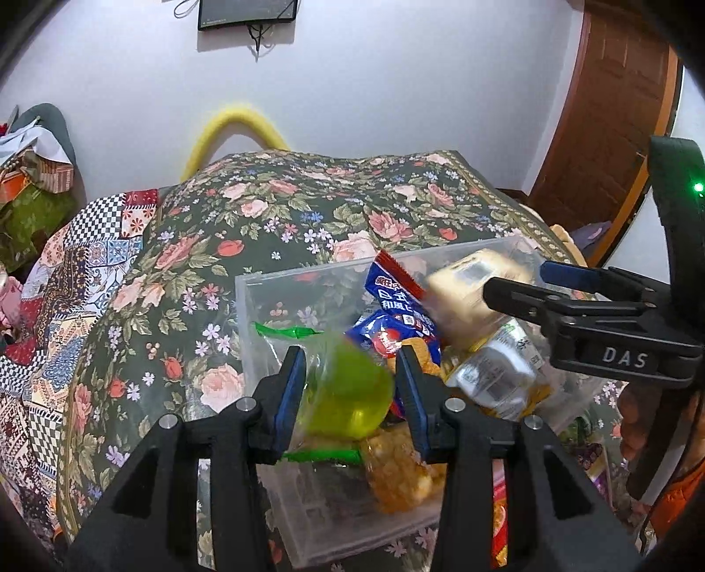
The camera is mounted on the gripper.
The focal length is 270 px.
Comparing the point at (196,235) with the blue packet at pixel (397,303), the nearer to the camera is the blue packet at pixel (397,303).
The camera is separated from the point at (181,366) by 17.6 cm.
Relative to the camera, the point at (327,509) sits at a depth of 12.8 cm.
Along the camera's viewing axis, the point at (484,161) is 156.7 cm out.
